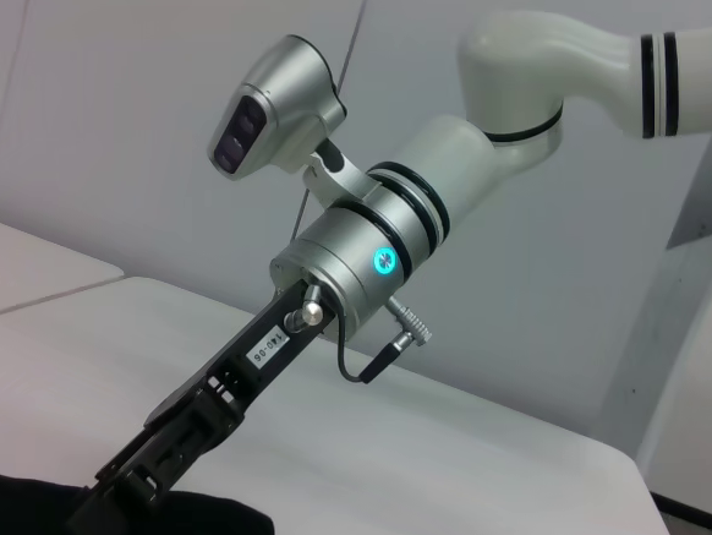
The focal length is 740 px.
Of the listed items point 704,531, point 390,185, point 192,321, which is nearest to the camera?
point 390,185

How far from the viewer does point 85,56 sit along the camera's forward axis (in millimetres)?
854

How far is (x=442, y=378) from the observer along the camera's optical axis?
84.2 centimetres

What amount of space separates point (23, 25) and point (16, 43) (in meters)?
0.023

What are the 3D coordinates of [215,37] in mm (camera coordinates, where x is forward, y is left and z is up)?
(830, 155, 256)

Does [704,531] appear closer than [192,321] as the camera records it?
No

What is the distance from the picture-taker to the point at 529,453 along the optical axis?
0.692 m

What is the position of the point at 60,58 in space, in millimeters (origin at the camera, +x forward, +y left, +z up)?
(858, 339, 240)

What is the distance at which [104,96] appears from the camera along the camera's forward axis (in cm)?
85.7

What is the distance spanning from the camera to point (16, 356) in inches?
21.62

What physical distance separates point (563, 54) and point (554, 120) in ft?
0.150

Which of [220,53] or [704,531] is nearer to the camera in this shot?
[220,53]

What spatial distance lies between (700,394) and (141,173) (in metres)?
2.088

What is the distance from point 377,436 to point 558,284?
308 mm

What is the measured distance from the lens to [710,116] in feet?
1.494

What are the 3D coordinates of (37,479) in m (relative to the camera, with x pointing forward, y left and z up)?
(0.410, 0.175, -0.117)

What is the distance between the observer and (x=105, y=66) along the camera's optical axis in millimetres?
852

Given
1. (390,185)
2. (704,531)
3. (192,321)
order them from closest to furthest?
1. (390,185)
2. (192,321)
3. (704,531)

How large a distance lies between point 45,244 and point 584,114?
0.607 metres

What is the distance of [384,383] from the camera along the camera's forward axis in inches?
29.58

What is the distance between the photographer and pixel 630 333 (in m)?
0.819

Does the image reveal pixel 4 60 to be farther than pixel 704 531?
No

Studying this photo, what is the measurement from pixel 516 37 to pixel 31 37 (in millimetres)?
631
